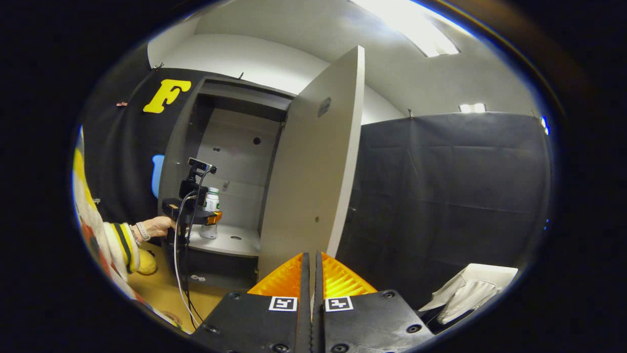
Which is closer to where the photo was taken from, the surface at (260, 94) or the surface at (273, 216)?
A. the surface at (260, 94)
B. the surface at (273, 216)
B
distance from camera to the surface at (230, 243)?
A. 0.708 metres
B. 0.452 metres
C. 1.111 metres
B
How far would I have to move to get from the surface at (448, 121) to the surface at (273, 216) in a straight line?
A. 0.496 metres
B. 2.098 metres
C. 1.020 metres
D. 4.317 metres
C
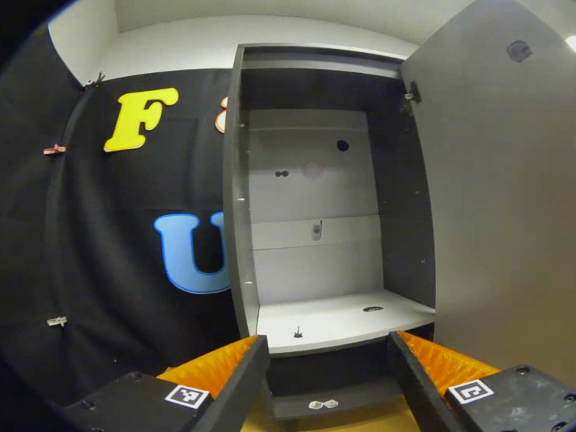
Which is closer to where the photo was taken from, the surface at (464, 325) or the surface at (298, 188)?
A. the surface at (464, 325)
B. the surface at (298, 188)
A
distance from camera to the surface at (225, 264)?
A. 1.578 metres
B. 3.097 metres
C. 6.079 metres
D. 0.804 metres
D
How far would I have to move to get from the surface at (225, 264) to the surface at (325, 296) in a straight line?
A. 0.079 metres
B. 0.361 metres
C. 0.169 metres
B
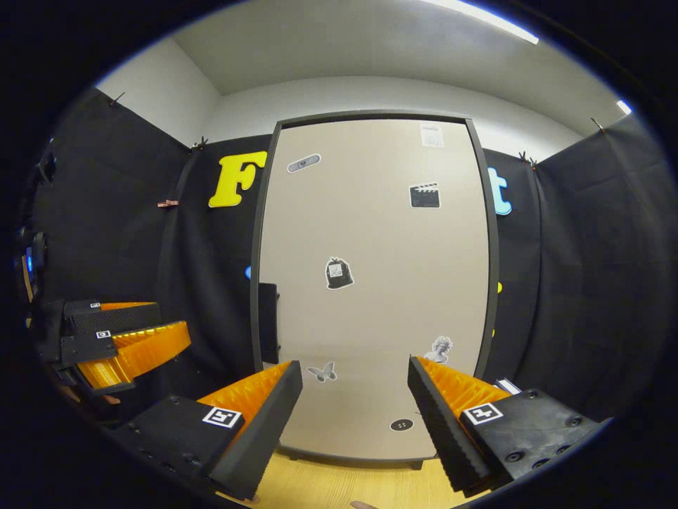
Which is closer to where the photo was taken from, the surface at (267, 82) or the surface at (518, 208)?
A. the surface at (267, 82)
B. the surface at (518, 208)
B
distance from camera to the surface at (427, 334)?
A. 0.394 metres
B. 0.556 metres
C. 0.279 metres
C
How far would I have to move to get from the surface at (534, 336) to the surface at (542, 278) in a straight line?
A. 2.209 metres
B. 1.111 metres
C. 0.281 metres
D. 0.559 metres
C
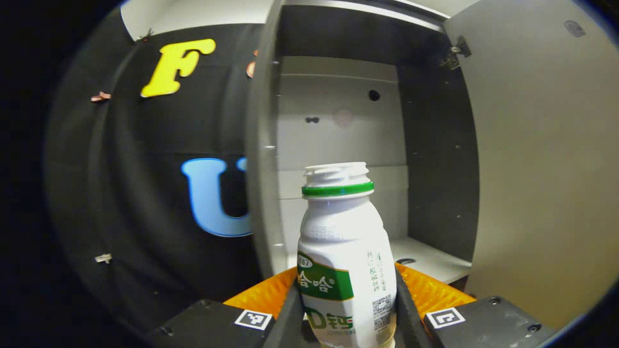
Which is closer to where the photo was taken from, the surface at (257, 158) or the surface at (194, 85)?
A. the surface at (257, 158)
B. the surface at (194, 85)
A
distance from camera to the surface at (240, 56)?
A. 1.118 metres
B. 0.662 metres
B
How far would I have to move to get from the surface at (257, 158) to the surface at (187, 226) in a straight line?
A. 0.300 metres
B. 0.617 metres
B
